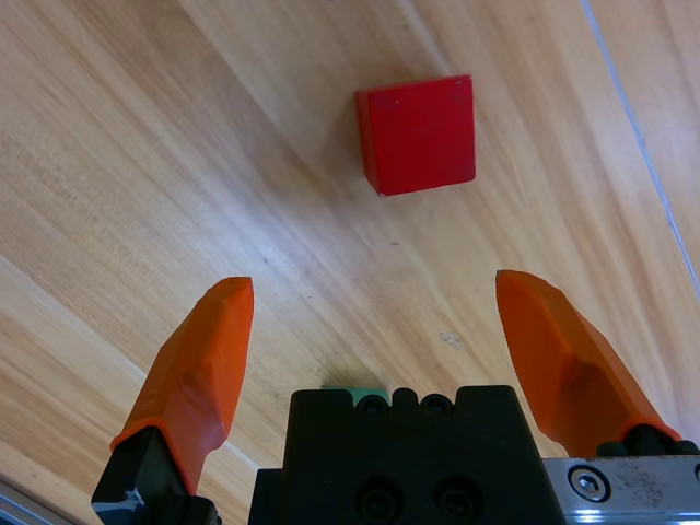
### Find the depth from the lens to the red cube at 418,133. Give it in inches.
The red cube at 418,133 sits about 6.4 in away.

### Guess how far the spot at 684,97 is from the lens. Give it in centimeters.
21.1 cm from the camera.

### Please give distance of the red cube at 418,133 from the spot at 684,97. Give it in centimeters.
Approximately 15.2 cm.

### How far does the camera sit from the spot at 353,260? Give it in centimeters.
I'd estimate 22.4 cm.

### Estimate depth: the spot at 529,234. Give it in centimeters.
The spot at 529,234 sits about 23.0 cm away.

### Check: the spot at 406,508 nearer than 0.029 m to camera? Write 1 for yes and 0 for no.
0

